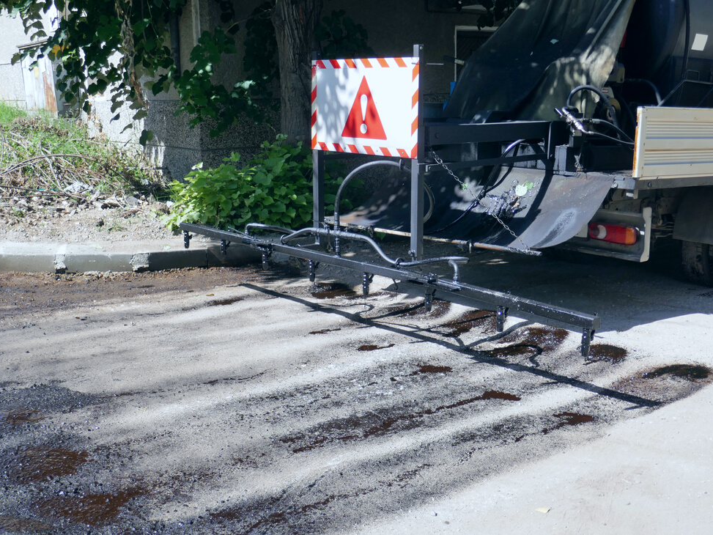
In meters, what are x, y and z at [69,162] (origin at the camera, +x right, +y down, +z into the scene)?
(-3.76, -1.38, 9.85)

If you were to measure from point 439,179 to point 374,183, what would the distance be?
403cm

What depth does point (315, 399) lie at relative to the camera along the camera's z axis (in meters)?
4.38

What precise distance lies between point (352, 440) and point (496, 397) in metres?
1.05

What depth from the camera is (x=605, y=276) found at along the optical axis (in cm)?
741

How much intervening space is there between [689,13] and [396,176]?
290cm

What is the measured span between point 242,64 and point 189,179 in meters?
2.06

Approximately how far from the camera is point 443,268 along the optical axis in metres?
7.63

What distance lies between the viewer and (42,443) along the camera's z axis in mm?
3804

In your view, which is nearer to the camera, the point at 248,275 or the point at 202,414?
the point at 202,414

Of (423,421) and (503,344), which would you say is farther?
(503,344)

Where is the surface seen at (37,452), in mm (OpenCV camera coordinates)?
(-1576, 915, 3709)

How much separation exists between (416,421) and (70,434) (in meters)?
1.83

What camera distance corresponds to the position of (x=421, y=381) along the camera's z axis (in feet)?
15.4

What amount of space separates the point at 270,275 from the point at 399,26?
17.5ft

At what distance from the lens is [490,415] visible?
4.20m

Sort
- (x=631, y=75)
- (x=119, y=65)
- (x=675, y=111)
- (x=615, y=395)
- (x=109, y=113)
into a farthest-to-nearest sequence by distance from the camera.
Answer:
1. (x=109, y=113)
2. (x=119, y=65)
3. (x=631, y=75)
4. (x=675, y=111)
5. (x=615, y=395)

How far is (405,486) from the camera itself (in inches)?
134

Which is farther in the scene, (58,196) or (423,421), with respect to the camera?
(58,196)

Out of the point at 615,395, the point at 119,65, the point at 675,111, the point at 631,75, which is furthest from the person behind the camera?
the point at 119,65

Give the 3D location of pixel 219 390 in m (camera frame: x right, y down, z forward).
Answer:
(-0.82, 0.74, 4.50)

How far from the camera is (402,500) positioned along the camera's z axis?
3290 mm

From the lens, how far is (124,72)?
927cm
